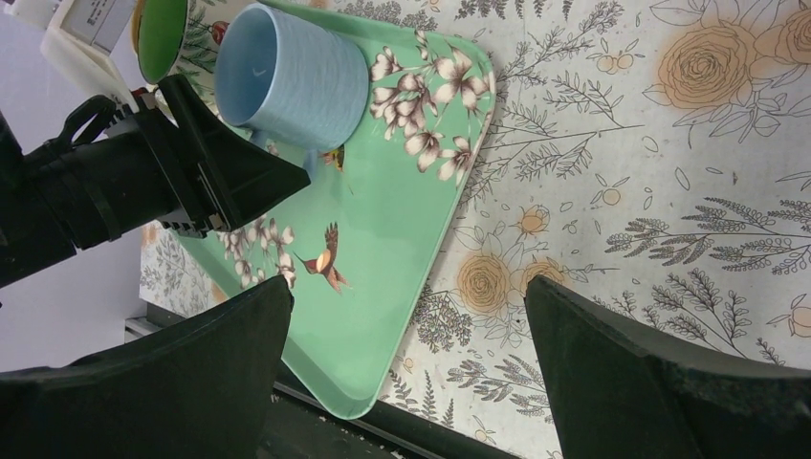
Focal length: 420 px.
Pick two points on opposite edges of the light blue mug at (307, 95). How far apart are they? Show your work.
Real span ≈ 12.5 cm
Edge pixels: (221, 44), (357, 125)
Span in the image = √((357 - 221)² + (125 - 44)²) = 158 px
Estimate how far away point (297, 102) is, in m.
0.30
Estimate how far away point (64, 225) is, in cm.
22.1
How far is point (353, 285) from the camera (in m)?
0.35
